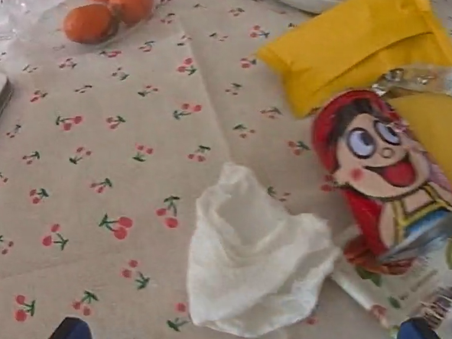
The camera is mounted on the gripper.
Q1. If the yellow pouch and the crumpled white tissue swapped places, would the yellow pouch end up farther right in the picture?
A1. no

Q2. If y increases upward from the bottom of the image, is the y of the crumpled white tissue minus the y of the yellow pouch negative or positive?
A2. negative

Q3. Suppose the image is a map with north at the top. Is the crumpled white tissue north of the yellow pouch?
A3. no

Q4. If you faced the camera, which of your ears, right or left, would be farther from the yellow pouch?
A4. right

